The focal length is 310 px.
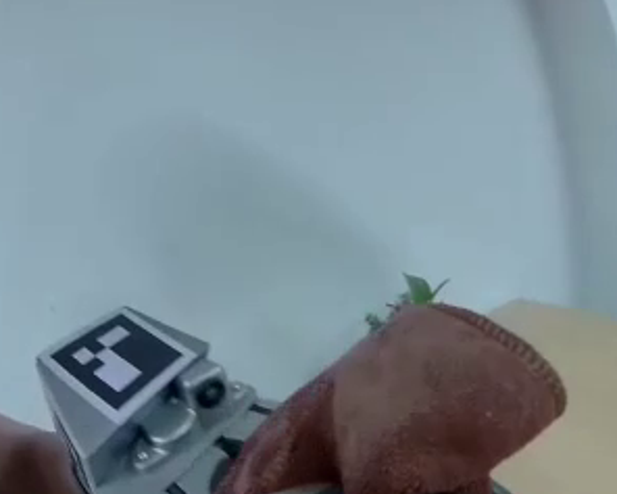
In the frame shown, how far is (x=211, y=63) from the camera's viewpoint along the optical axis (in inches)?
25.99

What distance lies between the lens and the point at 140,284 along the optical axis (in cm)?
60.5

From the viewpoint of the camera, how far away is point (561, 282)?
979 millimetres

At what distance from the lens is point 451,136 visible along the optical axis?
824 millimetres

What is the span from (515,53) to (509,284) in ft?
2.733

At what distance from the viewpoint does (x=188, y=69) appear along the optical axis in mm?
647

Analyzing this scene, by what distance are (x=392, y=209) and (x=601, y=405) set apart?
2.003ft

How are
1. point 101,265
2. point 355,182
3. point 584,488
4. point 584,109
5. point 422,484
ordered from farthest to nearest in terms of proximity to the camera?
point 584,109, point 355,182, point 101,265, point 584,488, point 422,484

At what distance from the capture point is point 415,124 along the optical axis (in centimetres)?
79.3

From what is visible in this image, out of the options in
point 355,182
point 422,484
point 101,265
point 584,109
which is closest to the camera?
point 422,484

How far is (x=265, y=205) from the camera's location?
0.680m

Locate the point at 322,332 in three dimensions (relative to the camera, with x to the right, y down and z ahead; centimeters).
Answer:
(2.8, 19.4, 70.3)

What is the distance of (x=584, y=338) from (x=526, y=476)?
1.405ft

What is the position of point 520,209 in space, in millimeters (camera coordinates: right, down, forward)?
(679, -154, 902)

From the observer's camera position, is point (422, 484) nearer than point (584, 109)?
Yes

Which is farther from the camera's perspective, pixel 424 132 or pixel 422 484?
pixel 424 132

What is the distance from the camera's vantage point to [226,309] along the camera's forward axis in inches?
25.55

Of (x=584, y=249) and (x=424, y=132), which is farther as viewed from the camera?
(x=584, y=249)

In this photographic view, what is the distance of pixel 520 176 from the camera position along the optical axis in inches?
35.69

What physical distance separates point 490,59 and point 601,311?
1.096m

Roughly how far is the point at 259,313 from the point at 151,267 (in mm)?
236

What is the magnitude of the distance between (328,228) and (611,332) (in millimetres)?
710

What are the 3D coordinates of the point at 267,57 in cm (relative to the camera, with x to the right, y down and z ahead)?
(-10.0, -42.3, 69.3)
